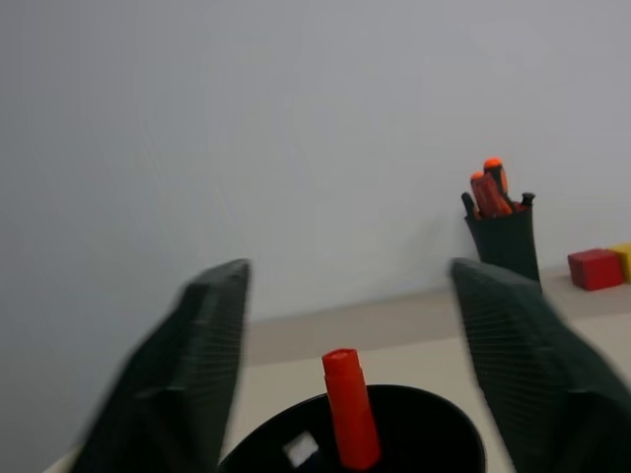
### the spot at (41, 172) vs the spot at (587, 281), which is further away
spot at (41, 172)

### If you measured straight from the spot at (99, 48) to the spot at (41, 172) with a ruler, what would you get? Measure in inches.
11.4

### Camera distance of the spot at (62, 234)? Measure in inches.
32.9

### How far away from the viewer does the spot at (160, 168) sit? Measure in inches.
30.1

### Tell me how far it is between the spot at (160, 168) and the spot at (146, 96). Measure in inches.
5.6

